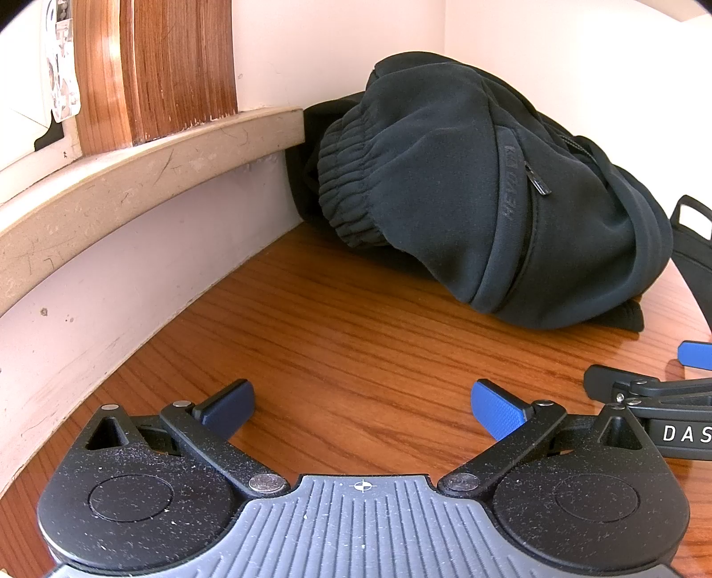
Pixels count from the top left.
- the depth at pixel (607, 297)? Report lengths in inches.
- 6.7 inches.
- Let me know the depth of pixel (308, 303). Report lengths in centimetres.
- 22.3 centimetres.
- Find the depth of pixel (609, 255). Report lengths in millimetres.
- 158 millimetres.
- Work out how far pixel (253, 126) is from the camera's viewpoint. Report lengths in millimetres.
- 179 millimetres.
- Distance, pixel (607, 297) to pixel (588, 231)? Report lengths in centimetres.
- 4.9 centimetres.
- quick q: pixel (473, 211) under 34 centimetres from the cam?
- Yes.
